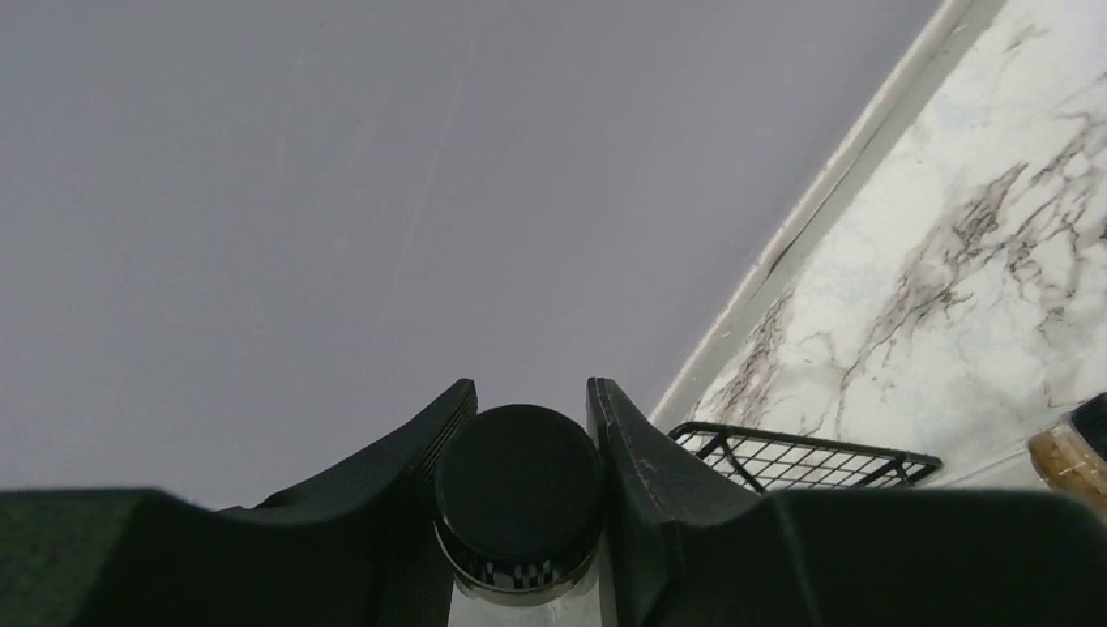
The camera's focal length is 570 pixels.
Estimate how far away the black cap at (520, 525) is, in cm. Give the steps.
Actual size ≈ 3.2 cm
Opposite edges: (520, 405), (520, 594)
Apparent size = 594 - 405 = 189 px
Depth = focal length · actual size / apparent size = 570 · 3.2 / 189 = 9.7 cm
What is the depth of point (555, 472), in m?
0.098
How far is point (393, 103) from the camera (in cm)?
30.1
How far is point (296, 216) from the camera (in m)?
0.331
